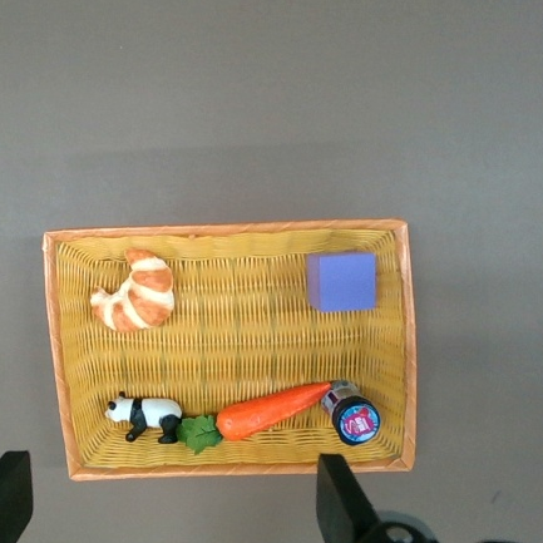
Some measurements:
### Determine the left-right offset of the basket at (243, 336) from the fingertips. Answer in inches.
Right: 2.3 inches.

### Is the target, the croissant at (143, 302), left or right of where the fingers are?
Left.

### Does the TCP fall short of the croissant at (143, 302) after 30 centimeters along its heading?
Yep.

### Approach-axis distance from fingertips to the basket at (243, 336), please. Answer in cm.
42.8 centimeters.

